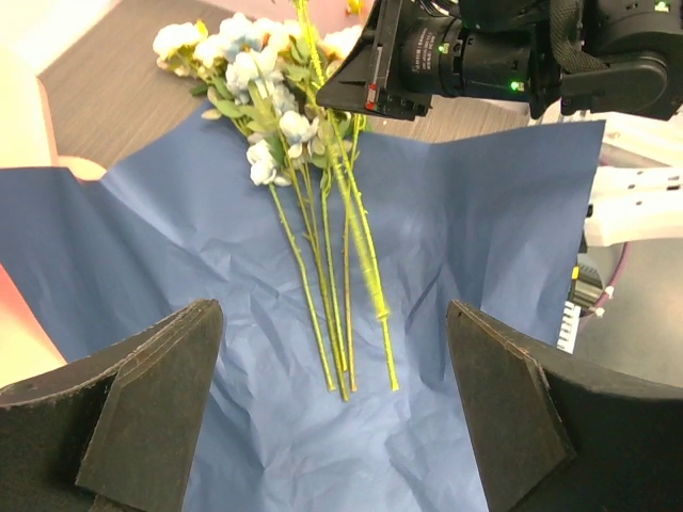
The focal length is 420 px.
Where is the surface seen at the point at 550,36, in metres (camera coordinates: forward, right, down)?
(0.263, 0.132, -0.141)

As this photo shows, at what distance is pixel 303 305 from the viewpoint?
0.484m

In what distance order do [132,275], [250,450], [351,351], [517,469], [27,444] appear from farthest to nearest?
[351,351], [250,450], [132,275], [517,469], [27,444]

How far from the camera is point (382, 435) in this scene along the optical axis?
42.9cm

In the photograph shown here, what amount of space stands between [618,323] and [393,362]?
0.911ft

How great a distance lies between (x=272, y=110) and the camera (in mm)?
532

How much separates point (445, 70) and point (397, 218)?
0.779ft

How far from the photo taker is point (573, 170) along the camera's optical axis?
377 mm

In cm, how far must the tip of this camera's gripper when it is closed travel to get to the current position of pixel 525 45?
22.9

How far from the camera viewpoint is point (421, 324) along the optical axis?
472mm

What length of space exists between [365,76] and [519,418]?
0.329m

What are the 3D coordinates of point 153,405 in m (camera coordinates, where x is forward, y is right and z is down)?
(0.095, -0.043, 0.034)

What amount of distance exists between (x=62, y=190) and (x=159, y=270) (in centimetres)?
14.9

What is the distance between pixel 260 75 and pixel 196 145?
127 mm

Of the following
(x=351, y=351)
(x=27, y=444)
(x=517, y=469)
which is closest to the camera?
(x=27, y=444)

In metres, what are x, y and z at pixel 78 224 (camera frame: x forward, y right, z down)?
(0.323, -0.206, -0.026)

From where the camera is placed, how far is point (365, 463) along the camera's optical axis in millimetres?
417

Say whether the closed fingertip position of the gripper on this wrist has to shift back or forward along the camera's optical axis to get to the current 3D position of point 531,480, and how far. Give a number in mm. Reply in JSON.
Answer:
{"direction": "back", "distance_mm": 63}

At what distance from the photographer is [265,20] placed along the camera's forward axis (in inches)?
21.89

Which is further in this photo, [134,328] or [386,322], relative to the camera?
[386,322]

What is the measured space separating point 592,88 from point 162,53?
0.566m

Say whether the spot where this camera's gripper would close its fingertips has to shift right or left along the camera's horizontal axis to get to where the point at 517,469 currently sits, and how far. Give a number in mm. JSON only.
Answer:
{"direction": "right", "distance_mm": 42}

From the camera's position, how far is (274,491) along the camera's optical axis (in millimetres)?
398

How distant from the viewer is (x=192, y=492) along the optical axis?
0.318 metres

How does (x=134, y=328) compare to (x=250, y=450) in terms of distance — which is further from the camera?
(x=250, y=450)

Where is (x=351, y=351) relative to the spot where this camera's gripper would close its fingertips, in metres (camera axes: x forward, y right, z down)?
(0.313, 0.013, 0.084)

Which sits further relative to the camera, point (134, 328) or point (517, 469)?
point (134, 328)
